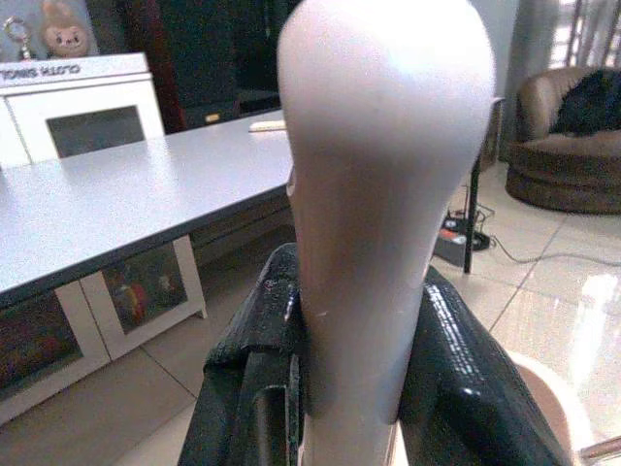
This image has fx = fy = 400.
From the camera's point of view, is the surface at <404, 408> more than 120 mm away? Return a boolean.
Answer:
false
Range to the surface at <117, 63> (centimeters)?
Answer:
101.5 cm
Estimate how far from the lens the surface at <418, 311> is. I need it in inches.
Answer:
2.6 in
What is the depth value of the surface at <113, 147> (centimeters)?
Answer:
106.1 cm
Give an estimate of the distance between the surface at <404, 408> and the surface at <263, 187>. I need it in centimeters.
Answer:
55.0 cm
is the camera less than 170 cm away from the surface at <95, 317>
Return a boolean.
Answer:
true
